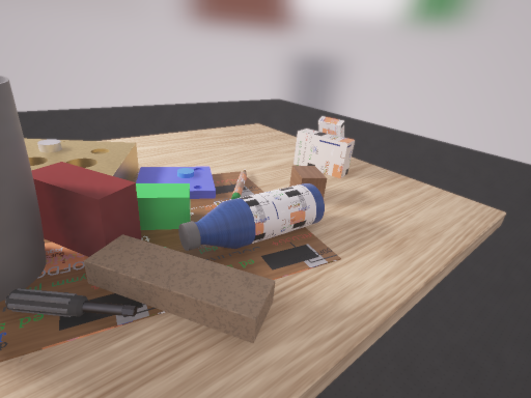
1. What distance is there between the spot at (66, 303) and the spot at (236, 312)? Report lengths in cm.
14.3
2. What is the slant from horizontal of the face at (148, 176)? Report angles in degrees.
0
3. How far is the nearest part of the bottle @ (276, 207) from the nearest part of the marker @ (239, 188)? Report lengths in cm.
6.4
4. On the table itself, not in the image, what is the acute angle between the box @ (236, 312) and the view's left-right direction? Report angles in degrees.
19
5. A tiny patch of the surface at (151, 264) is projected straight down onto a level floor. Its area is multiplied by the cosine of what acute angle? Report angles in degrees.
0
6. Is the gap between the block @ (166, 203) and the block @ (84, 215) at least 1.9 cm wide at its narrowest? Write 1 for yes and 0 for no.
0
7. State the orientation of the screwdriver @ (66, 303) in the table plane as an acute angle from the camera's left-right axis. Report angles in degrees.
3
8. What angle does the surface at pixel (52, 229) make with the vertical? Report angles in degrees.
0
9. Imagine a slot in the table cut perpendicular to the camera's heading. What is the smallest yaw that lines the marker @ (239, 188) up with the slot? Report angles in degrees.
87
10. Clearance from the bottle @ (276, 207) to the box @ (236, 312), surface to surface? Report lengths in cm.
1.4
